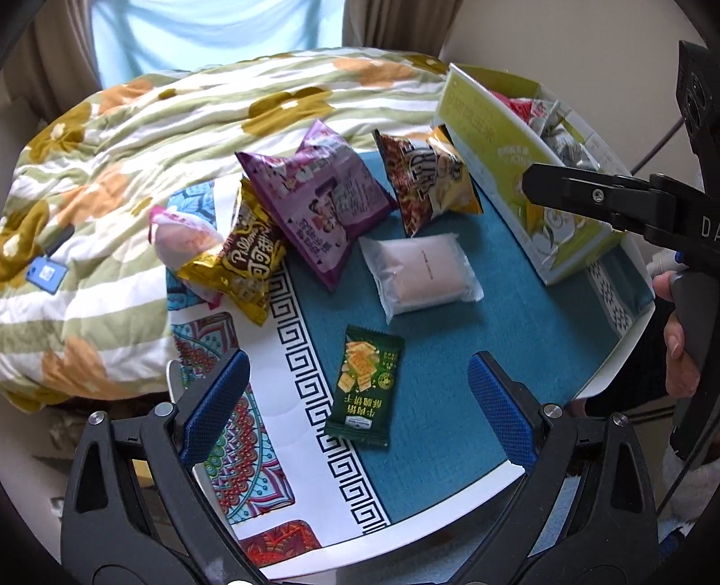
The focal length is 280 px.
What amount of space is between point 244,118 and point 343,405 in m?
0.735

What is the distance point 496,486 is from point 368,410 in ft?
0.468

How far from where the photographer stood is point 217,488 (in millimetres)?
144

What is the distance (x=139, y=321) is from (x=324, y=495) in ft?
1.442

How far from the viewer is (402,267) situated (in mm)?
229

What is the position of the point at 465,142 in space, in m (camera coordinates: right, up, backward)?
(0.141, 0.182, -0.326)

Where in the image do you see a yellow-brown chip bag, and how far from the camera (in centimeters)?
(428,179), 25.2 centimeters

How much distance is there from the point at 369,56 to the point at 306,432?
1.235 metres

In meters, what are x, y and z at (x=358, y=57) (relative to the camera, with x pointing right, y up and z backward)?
(-0.009, 0.854, -0.837)

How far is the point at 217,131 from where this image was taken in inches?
22.73

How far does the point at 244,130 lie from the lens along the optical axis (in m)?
0.580

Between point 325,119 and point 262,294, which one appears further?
point 325,119

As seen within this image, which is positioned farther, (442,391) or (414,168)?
(414,168)

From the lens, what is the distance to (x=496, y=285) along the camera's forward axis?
27.3cm

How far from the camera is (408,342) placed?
9.29 inches

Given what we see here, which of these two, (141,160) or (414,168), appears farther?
(141,160)

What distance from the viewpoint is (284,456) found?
7.06 inches

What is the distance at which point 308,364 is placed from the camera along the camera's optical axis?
217mm
